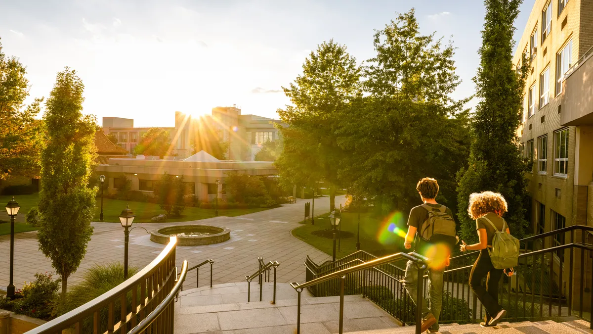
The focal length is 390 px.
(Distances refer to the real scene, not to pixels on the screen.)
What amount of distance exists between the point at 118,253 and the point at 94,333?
18.9 m

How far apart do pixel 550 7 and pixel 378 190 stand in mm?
11655

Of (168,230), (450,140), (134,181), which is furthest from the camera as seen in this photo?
(134,181)

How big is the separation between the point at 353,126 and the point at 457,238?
16.1 metres

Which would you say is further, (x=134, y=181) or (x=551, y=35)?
(x=134, y=181)

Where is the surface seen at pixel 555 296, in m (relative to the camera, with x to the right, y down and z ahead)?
(8.69, 4.35, 12.98)

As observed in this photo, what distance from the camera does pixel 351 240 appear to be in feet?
76.6

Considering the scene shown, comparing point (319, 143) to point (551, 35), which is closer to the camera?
point (551, 35)

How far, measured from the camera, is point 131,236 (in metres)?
23.0

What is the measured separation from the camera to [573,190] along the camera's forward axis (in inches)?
505

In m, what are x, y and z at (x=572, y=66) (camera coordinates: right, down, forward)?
(8.69, -3.16, 12.16)

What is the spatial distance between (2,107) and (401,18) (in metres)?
25.3

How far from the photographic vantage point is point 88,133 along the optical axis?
12031 millimetres

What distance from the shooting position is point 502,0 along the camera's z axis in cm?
1552

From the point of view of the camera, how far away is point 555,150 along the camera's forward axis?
52.0 feet

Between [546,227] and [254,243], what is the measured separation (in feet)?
47.8

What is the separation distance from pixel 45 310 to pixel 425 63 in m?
19.1

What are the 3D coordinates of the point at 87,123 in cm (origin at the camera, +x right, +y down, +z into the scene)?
(-650, -133, 1199)

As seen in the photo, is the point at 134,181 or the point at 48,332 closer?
the point at 48,332

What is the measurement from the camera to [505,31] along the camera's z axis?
591 inches

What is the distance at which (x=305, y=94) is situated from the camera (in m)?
28.1

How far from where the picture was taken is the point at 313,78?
2773 cm

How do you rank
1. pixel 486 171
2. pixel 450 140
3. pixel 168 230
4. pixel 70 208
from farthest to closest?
1. pixel 168 230
2. pixel 450 140
3. pixel 486 171
4. pixel 70 208
